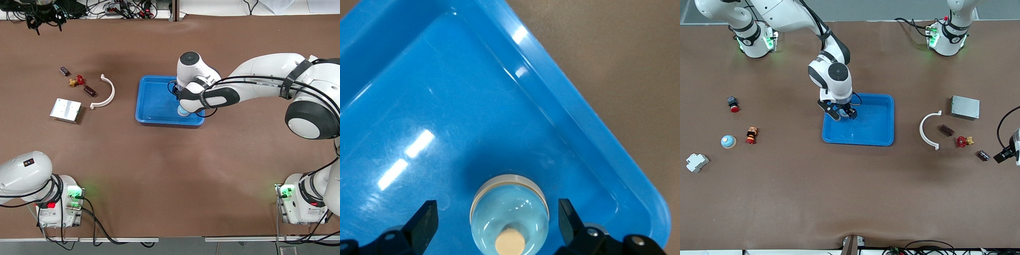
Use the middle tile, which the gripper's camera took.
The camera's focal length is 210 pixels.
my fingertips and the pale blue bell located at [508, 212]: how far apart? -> 0.021 meters
